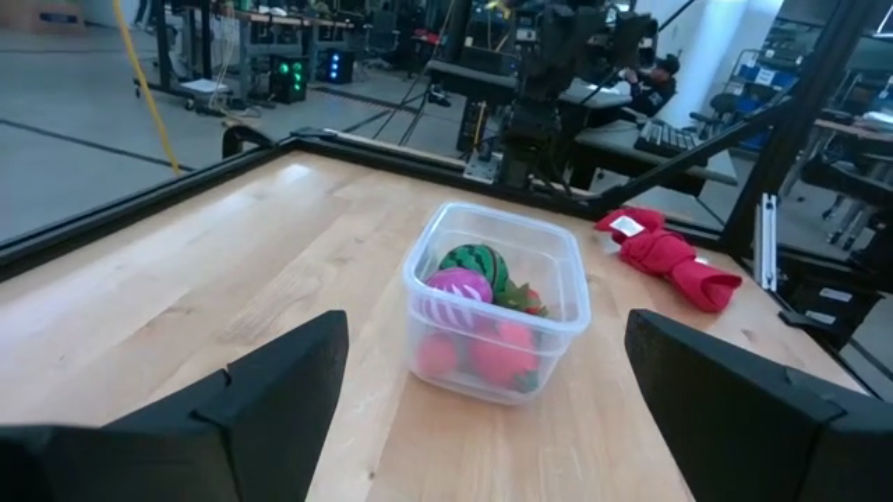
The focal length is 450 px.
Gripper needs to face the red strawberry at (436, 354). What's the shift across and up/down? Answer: 20 mm left, then 110 mm down.
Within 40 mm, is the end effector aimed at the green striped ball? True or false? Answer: False.
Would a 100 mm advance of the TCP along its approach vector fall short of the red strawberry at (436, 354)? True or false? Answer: True.
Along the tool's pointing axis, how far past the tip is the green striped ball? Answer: 258 mm.
